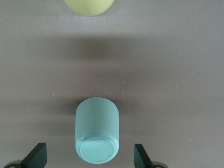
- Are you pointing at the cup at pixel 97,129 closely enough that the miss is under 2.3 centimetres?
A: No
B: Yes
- B: Yes
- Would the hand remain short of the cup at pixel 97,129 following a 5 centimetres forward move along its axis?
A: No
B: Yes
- A: No
